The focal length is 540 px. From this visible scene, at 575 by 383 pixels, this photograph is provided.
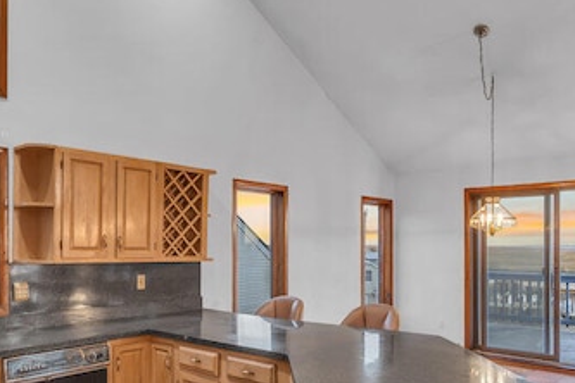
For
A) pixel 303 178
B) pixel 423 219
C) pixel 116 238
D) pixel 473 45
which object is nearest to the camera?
pixel 116 238

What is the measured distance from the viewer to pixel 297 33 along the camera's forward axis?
5.14 meters

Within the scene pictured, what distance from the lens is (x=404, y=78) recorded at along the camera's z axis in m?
5.11

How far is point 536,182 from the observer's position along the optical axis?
5.79 meters

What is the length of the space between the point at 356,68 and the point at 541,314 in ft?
11.1

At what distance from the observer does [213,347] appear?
2.91 meters

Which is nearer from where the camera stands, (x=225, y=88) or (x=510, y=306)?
(x=225, y=88)

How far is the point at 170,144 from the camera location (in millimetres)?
4319

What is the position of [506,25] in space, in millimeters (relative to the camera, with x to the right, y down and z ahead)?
(1669, -1248, 4203)

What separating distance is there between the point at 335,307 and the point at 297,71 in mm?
2461

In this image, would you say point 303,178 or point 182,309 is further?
point 303,178

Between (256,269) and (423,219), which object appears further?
(423,219)

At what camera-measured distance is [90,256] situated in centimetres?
342

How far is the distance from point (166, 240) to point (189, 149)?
2.93ft

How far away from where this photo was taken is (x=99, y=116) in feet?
12.8

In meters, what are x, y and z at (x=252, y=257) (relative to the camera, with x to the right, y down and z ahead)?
(-0.32, 0.63, 5.00)

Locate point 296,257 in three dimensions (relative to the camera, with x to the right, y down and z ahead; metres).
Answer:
(0.09, 0.66, 5.26)

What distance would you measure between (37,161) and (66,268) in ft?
2.33

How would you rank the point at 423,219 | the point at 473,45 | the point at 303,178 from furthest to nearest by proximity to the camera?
the point at 423,219, the point at 303,178, the point at 473,45

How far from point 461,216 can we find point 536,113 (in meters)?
1.60

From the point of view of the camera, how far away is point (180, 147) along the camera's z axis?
439 centimetres

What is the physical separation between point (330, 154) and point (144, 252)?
267 centimetres

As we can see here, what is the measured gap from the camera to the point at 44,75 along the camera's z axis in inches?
143
